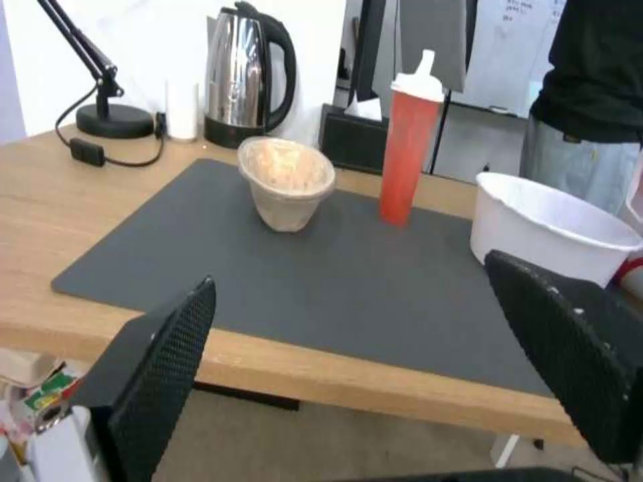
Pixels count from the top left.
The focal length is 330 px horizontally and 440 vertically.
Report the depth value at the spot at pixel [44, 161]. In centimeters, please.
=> 54.0
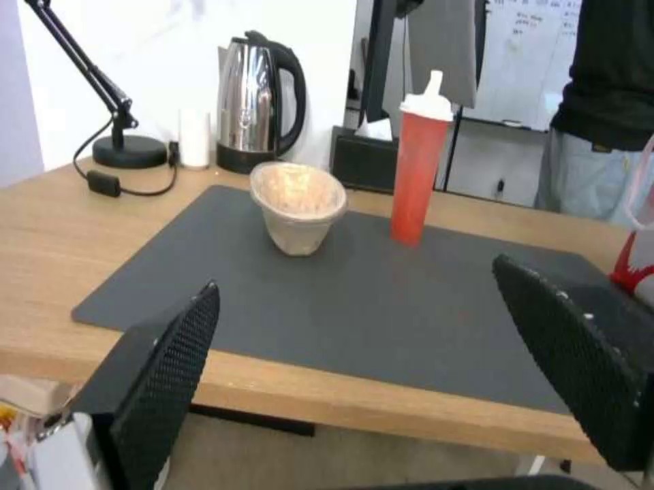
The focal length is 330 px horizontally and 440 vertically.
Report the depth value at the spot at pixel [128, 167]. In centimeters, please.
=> 70.8
